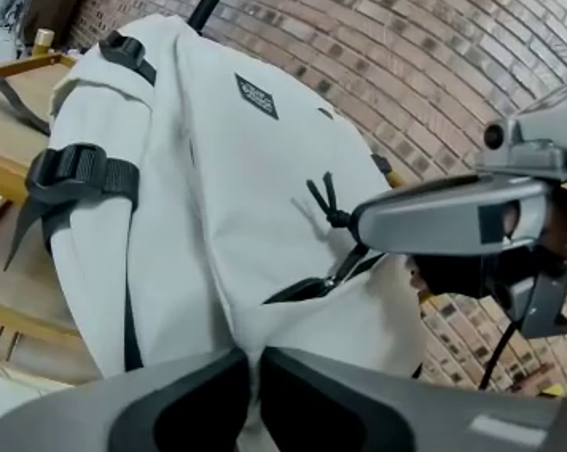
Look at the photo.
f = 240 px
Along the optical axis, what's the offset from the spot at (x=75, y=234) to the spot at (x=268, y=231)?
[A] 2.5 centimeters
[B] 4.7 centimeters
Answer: [B]
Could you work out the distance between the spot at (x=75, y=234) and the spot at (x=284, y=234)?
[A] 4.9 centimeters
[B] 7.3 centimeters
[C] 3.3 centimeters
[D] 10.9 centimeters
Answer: [D]
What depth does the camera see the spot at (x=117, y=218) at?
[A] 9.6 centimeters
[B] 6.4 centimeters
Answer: [A]
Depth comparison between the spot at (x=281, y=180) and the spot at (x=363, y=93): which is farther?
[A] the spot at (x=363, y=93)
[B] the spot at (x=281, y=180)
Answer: [A]
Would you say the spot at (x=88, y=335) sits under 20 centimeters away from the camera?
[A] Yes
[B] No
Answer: [A]
